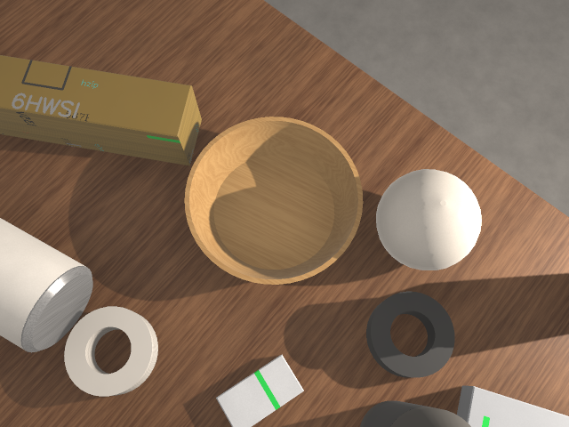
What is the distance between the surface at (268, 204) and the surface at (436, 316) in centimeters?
15.3 cm
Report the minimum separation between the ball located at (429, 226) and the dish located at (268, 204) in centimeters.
1.1 cm
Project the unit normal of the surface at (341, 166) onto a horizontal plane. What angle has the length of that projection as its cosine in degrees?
21 degrees
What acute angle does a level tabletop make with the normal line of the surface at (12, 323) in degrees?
54 degrees
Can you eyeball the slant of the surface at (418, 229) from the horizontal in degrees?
37 degrees
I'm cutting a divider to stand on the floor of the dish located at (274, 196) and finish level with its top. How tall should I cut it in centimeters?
3.3 cm
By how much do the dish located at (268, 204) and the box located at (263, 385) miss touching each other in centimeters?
5.2 cm
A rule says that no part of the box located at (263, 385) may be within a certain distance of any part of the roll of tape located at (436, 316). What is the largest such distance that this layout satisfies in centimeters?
5.7 cm
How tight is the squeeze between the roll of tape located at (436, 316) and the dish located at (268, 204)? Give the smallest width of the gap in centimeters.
4.7 cm
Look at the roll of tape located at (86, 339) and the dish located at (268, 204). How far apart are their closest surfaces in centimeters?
6.5 cm
